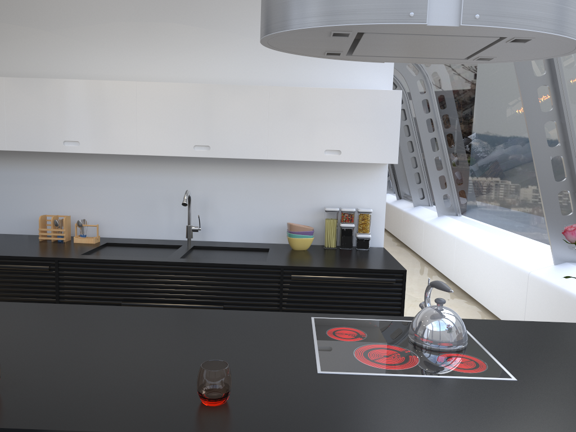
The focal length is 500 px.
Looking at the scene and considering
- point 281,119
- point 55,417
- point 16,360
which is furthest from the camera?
point 281,119

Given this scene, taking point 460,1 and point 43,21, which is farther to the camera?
point 43,21

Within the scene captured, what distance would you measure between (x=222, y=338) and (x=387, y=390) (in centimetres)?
66

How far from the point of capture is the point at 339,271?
3.18 metres

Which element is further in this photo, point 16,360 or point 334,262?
point 334,262

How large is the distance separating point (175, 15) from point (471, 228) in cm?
446

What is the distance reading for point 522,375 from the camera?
164cm

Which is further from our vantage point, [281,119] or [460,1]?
[281,119]

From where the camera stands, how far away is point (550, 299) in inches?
154

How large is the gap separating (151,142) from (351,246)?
1.67m

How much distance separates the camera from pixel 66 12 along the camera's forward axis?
379cm

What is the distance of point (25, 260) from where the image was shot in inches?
126

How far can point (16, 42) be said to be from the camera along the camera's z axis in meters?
3.82

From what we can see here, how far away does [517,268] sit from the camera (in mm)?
4500

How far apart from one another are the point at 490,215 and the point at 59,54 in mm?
5169

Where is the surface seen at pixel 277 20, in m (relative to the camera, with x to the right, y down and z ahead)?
(-0.04, -0.63, 1.61)

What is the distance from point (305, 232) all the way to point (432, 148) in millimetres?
5222

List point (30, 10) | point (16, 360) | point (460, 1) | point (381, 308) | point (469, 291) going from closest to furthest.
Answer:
point (460, 1) < point (16, 360) < point (381, 308) < point (30, 10) < point (469, 291)

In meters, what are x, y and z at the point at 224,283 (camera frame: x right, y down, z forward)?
(-0.40, 0.43, 3.19)

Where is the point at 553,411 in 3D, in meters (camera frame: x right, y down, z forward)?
(0.75, 0.55, 1.41)

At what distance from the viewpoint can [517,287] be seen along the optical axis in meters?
4.49

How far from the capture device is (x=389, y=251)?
851cm

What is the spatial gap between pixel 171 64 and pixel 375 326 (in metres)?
2.70
